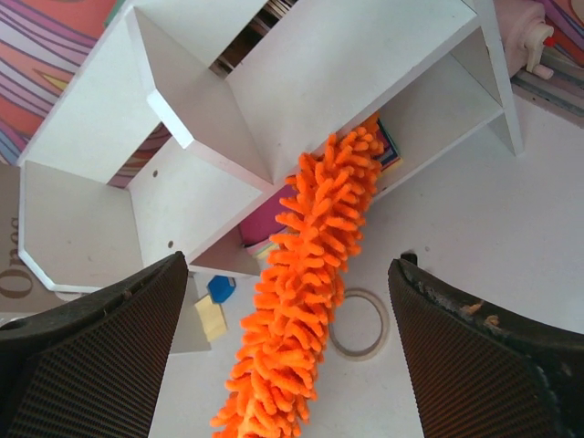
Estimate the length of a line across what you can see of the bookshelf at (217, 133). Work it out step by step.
Actual span: about 46.2 cm
Edge pixels: (23, 154), (513, 103)
Apparent span = sqrt((513 - 23)^2 + (154 - 103)^2) = 493 px
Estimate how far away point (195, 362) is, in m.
0.657
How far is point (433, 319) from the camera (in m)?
0.104
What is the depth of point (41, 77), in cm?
56.7
